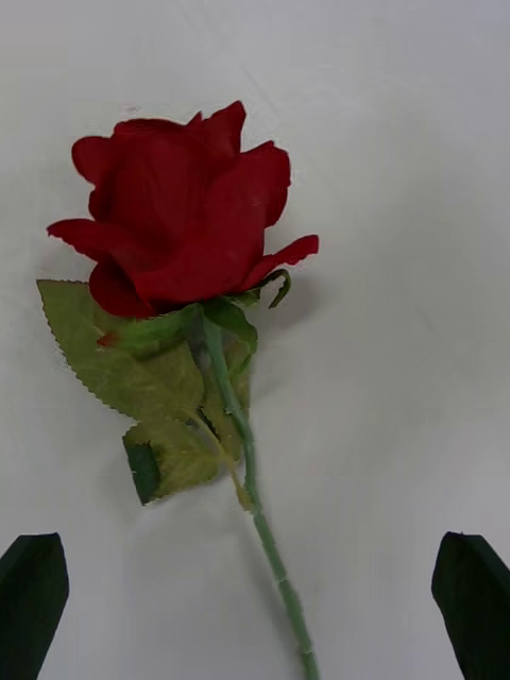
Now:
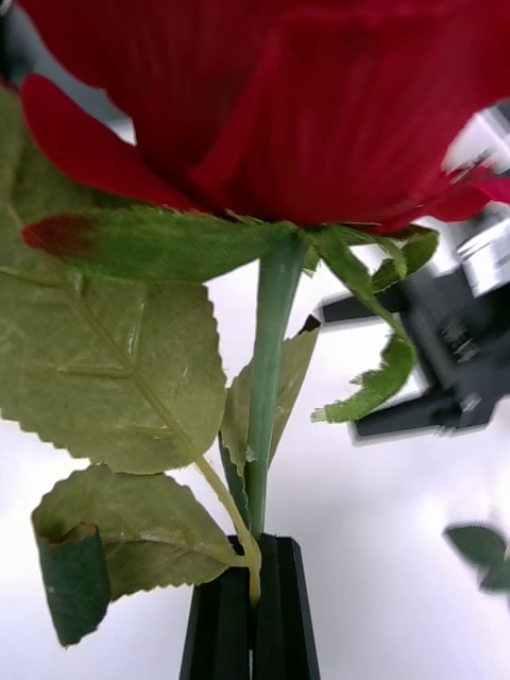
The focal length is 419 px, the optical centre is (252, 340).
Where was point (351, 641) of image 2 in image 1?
out of view
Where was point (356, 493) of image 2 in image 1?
out of view
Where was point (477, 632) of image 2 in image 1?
out of view
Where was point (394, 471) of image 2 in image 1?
out of view
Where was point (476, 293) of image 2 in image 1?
out of view
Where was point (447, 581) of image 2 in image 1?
out of view
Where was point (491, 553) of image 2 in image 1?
out of view
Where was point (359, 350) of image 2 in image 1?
out of view
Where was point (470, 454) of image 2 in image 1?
out of view
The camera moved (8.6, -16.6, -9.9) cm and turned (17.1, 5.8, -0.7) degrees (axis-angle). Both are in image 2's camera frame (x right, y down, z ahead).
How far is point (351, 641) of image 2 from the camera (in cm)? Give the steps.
In image 1: out of view, so can't triangulate
Depth by eye ≈ 35.4 cm
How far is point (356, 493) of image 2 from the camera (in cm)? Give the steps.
In image 1: out of view, so can't triangulate
Depth by eye ≈ 41.6 cm
